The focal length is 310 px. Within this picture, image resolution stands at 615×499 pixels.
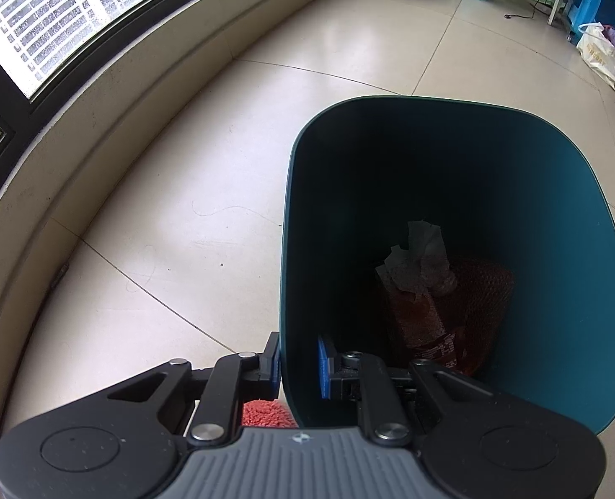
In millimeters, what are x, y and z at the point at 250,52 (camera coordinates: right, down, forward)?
(-162, -574, 782)

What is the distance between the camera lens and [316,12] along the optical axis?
2.885 feet

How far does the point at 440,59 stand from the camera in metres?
0.695

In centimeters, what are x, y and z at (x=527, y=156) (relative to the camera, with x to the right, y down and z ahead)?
(18.0, -8.1, 20.7)

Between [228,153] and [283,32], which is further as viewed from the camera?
[283,32]

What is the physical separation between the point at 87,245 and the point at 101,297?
142 millimetres

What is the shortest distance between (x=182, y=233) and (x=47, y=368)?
1.375 ft

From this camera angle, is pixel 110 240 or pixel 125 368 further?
pixel 110 240

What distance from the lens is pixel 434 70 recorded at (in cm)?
67.2

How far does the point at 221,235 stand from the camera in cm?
52.4

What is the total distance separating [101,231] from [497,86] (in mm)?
1011

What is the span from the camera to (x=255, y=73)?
72.7 cm

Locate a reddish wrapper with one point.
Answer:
[484,296]

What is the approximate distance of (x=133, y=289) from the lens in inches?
19.72

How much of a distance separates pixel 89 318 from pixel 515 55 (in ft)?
4.469

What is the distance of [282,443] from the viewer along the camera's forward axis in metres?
0.061

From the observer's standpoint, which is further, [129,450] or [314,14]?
[314,14]

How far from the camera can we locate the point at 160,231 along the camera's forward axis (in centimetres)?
54.5

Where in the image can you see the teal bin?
(576, 245)
